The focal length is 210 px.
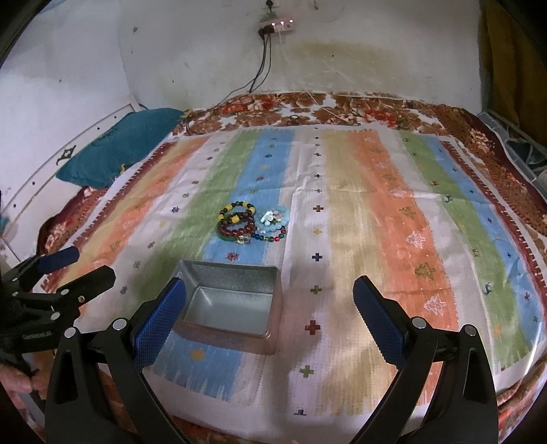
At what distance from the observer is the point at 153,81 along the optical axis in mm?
909

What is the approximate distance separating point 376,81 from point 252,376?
1.159 metres

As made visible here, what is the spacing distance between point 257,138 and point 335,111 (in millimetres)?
377

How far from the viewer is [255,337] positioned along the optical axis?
0.187m

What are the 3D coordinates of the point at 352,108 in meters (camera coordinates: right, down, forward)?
(0.346, -0.500, 0.768)

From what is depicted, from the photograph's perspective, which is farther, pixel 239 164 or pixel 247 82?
pixel 247 82

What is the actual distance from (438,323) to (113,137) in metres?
1.222

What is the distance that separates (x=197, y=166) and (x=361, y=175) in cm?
47.5

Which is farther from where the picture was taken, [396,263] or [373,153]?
[373,153]

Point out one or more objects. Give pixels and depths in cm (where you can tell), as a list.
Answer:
- striped cloth (375, 222): 36.2 cm
- open silver tin box (228, 302): 28.8 cm
- multicoloured strand (271, 235)

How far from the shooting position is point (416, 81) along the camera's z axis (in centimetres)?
67.8

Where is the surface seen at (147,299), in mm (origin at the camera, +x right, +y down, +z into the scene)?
(-210, 127, 292)

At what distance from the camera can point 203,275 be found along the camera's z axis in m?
0.288

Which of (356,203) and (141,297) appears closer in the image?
(141,297)

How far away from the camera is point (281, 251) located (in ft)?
1.141

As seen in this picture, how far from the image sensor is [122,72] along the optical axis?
0.819 meters

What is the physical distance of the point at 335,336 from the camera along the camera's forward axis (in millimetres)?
228

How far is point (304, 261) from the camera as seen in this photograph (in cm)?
32.4
